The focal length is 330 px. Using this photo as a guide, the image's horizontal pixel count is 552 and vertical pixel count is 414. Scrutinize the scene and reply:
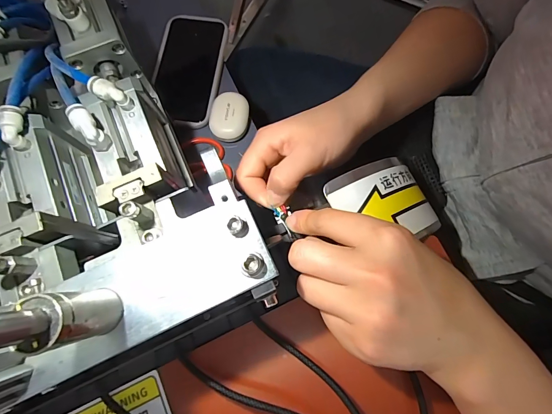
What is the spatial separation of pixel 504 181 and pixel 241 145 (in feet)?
0.893

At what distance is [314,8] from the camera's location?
1.223 meters

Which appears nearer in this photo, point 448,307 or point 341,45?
point 448,307

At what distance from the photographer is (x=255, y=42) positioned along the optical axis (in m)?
1.232

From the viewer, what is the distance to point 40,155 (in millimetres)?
226

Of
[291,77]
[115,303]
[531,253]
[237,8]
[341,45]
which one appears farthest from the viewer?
[341,45]

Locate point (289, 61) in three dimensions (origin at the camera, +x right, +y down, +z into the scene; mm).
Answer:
(23, -237, 521)

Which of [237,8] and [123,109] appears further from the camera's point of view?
[237,8]

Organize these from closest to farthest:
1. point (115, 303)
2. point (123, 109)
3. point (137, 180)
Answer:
point (115, 303) → point (137, 180) → point (123, 109)

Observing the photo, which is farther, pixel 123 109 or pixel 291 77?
pixel 291 77

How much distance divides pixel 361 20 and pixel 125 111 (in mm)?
1308

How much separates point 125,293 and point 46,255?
0.078 m

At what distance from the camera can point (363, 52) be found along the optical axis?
1.302 meters

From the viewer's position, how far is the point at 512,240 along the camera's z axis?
263mm

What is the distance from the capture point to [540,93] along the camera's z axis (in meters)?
0.187

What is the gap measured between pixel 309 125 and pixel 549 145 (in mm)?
146

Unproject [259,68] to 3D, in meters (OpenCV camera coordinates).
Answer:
(-0.026, -0.223, 0.516)

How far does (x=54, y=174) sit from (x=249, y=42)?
3.809 feet

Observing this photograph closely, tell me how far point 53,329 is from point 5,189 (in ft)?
0.510

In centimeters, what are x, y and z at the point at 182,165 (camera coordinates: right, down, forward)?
(-7.8, -3.5, 27.7)

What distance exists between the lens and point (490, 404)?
0.558ft

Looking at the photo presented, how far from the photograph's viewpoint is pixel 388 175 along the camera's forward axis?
0.801ft

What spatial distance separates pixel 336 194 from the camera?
234 millimetres
